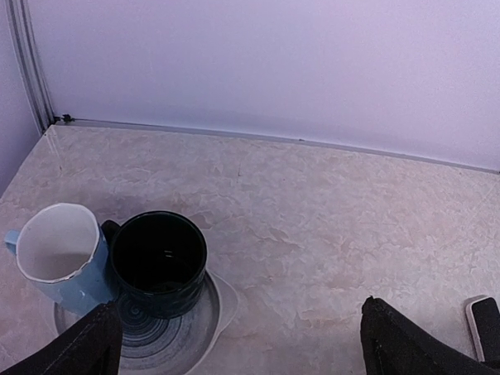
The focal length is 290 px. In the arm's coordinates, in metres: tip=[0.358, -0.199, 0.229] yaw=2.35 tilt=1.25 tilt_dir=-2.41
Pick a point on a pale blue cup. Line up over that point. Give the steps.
Pale blue cup: at (59, 248)
Spot straight below the gripper: below the picture
Error right in the picture ≈ -0.160 m
Error up in the picture ≈ 0.097 m
Picture right, in the arm's axes = (cos(yaw), sin(yaw)) = (cos(2.35), sin(2.35)) = (-0.703, 0.711)
Picture up, in the arm's axes = (-sin(yaw), cos(yaw)) = (-0.711, -0.703)
Move = error right * picture right + error up * picture up = -0.160 * (-0.703, 0.711) + 0.097 * (-0.711, -0.703) = (0.044, -0.182) m
New position = tip + move = (0.358, -0.199) + (0.044, -0.182) = (0.402, -0.381) m
Distance to move = sqrt(0.044^2 + (-0.182)^2) = 0.187 m
Lined up already (within 0.02 m)? 0.187 >= 0.02, so no
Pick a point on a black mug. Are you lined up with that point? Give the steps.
Black mug: at (158, 251)
Spot straight below the gripper: below the picture
Error right in the picture ≈ -0.062 m
Error up in the picture ≈ 0.129 m
Picture right, in the arm's axes = (cos(yaw), sin(yaw)) = (cos(2.35), sin(2.35)) = (-0.703, 0.711)
Picture up, in the arm's axes = (-sin(yaw), cos(yaw)) = (-0.711, -0.703)
Move = error right * picture right + error up * picture up = -0.062 * (-0.703, 0.711) + 0.129 * (-0.711, -0.703) = (-0.048, -0.135) m
New position = tip + move = (0.358, -0.199) + (-0.048, -0.135) = (0.310, -0.334) m
Distance to move = sqrt((-0.048)^2 + (-0.135)^2) = 0.143 m
Lined up (within 0.02 m)? 0.143 >= 0.02, so no
